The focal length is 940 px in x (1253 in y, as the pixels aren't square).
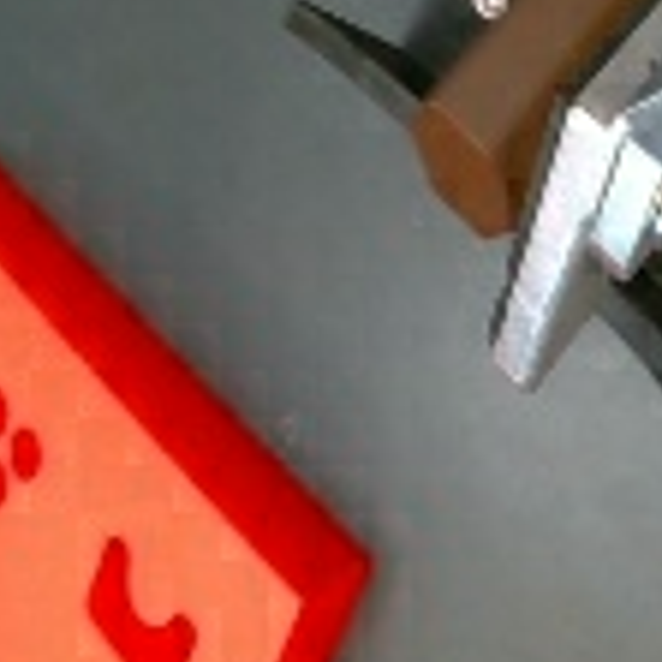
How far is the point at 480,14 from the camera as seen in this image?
29.0 cm

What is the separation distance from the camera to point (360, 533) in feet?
1.066

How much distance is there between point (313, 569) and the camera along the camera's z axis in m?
0.296

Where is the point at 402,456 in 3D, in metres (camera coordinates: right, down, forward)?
(0.023, 0.031, 0.317)

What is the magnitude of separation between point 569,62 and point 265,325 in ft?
0.506

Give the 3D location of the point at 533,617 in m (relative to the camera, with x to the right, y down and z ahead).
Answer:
(0.062, 0.066, 0.298)

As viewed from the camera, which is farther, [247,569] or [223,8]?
[223,8]

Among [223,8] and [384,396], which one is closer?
[384,396]

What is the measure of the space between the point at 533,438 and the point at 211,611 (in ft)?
0.354

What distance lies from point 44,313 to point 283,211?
0.295ft

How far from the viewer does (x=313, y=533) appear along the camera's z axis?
31.4 centimetres

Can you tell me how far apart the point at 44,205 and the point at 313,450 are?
0.149m

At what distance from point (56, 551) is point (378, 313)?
129 mm

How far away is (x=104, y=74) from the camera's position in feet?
1.226

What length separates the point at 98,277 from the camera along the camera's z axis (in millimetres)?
374

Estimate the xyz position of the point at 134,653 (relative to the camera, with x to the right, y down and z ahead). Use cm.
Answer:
(-6.8, 8.3, 31.8)

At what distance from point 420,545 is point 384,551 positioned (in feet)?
0.044

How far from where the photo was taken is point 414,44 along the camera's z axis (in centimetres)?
30.3

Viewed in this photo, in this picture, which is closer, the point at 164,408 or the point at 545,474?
the point at 545,474

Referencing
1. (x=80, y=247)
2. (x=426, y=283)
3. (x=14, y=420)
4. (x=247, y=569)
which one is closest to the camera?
(x=247, y=569)

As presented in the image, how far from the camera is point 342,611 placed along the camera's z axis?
316 millimetres

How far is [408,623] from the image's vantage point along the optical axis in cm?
31.8

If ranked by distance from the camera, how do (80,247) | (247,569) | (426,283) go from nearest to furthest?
(247,569) → (426,283) → (80,247)
